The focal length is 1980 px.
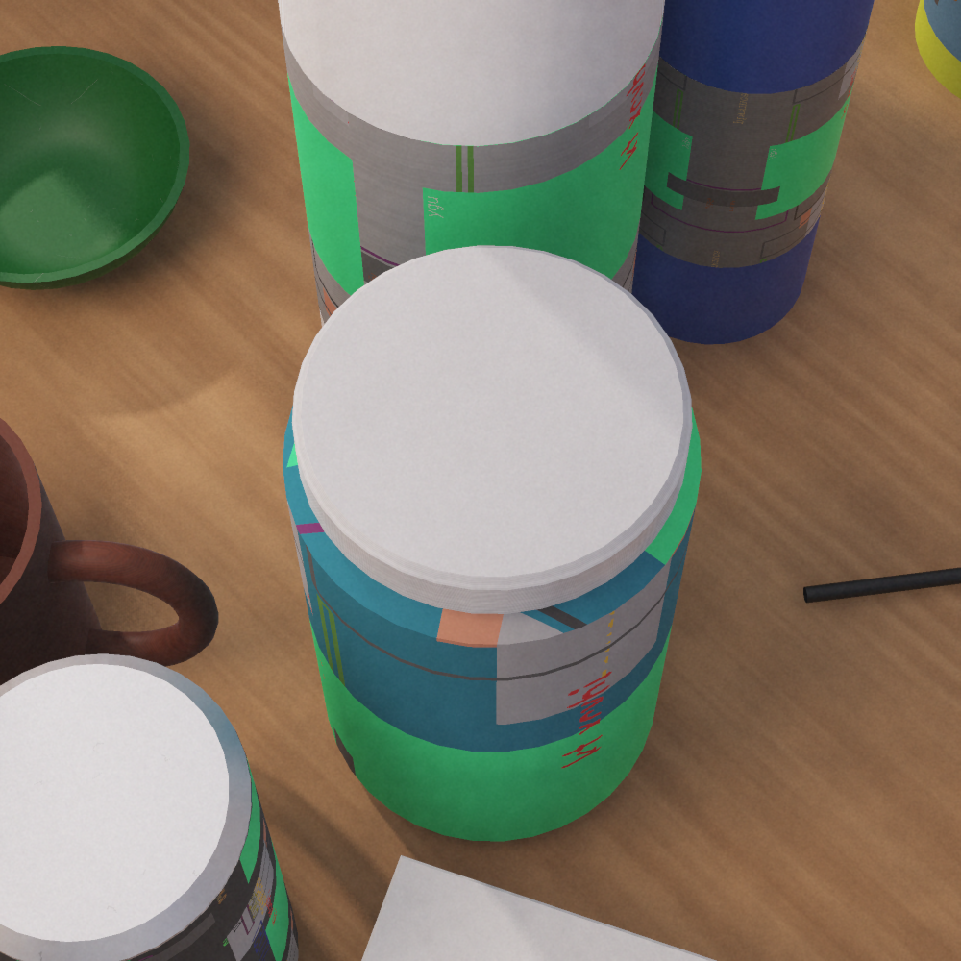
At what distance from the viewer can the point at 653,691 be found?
0.486 m

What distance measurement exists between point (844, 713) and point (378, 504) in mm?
193

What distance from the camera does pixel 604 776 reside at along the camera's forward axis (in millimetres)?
498

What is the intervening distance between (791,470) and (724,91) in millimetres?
126

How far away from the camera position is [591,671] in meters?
0.426

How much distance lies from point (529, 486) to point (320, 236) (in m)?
0.132

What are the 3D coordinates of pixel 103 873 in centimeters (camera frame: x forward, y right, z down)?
(38.7, -7.4, 7.7)

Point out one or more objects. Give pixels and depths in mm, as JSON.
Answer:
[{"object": "mug", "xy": [63, 605], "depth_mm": 488}]

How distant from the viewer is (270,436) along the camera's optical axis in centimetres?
57.4

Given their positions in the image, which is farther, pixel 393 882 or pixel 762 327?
pixel 762 327

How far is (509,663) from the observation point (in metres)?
0.408

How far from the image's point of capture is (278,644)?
543 mm

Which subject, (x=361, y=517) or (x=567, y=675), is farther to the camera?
(x=567, y=675)

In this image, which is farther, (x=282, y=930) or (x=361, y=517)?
(x=282, y=930)

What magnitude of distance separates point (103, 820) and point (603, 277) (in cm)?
15.2

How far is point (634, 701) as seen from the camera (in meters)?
0.468

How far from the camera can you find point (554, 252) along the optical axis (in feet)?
1.554

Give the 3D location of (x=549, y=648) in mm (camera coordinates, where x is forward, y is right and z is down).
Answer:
(405, 14, 34)
